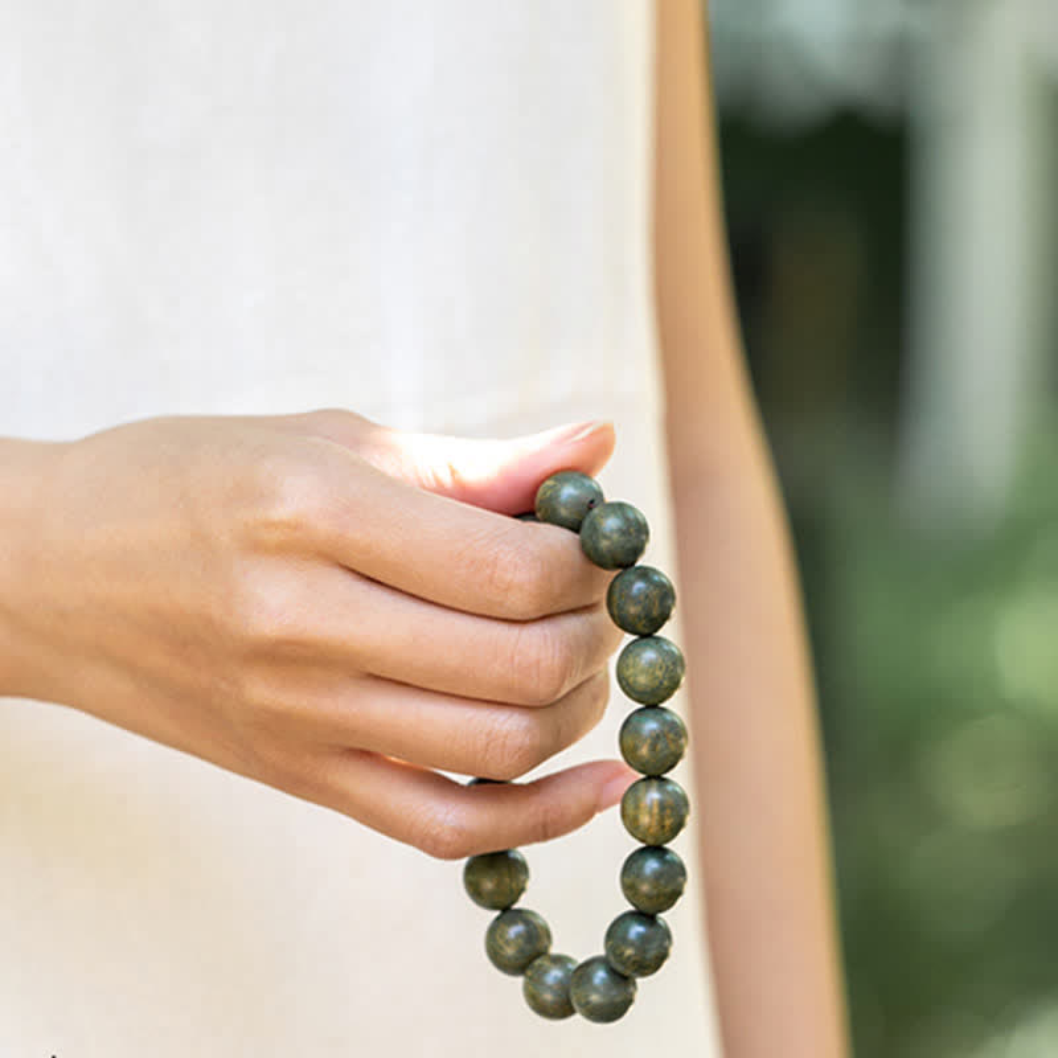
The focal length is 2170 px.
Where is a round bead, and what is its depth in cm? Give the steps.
Position in the image: (651, 669)
Endpoints: (628, 696), (673, 643)
Size in pixels = sqrt((673 - 628)^2 + (696 - 643)^2) = 70 px
True size: about 1.2 cm
Distance = focal length * true size / size in pixels = 2170 * 1.2 / 70 = 37.2 cm
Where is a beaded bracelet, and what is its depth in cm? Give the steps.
Position in the image: (638, 804)
Endpoints: (582, 1015), (634, 507)
Size in pixels = sqrt((634 - 582)^2 + (1015 - 507)^2) = 511 px
True size: about 8.9 cm
Distance = focal length * true size / size in pixels = 2170 * 8.9 / 511 = 37.8 cm
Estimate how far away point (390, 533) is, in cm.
34.3
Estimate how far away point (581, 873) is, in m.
0.497
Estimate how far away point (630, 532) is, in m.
0.363
